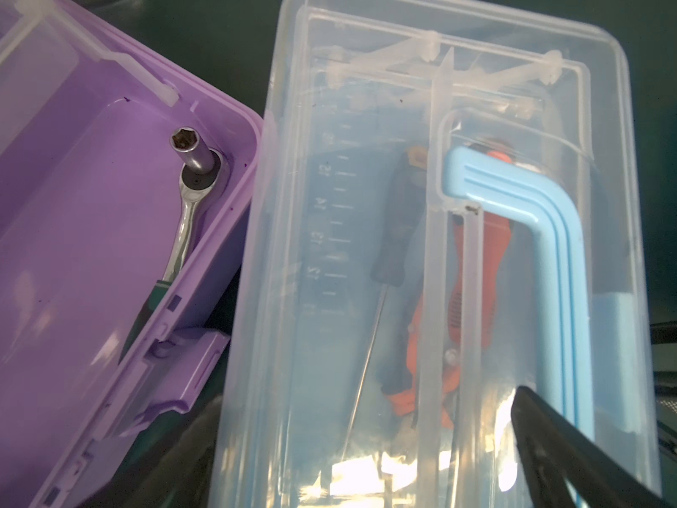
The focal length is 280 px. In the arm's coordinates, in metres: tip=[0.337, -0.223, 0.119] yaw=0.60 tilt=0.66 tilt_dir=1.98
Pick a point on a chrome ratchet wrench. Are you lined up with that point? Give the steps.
Chrome ratchet wrench: pixel (190, 198)
Where the gripper would land if lowered straight down: (351, 353)
Error right in the image: about -0.111 m
Error up in the image: about 0.099 m
Image right, in the arm's axes = (cos(yaw), sin(yaw)) = (cos(0.60), sin(0.60)) = (0.825, 0.565)
Image up, in the arm's axes = (-sin(yaw), cos(yaw)) = (-0.565, 0.825)
Move = error right * image right + error up * image up = -0.111 * (0.825, 0.565) + 0.099 * (-0.565, 0.825) = (-0.148, 0.019) m
Goal = tip + move = (0.337, -0.223) + (-0.148, 0.019) = (0.189, -0.204) m
Distance to move = sqrt((-0.148)^2 + 0.019^2) = 0.149 m
Lined up (within 0.02 m)? 0.149 >= 0.02, so no
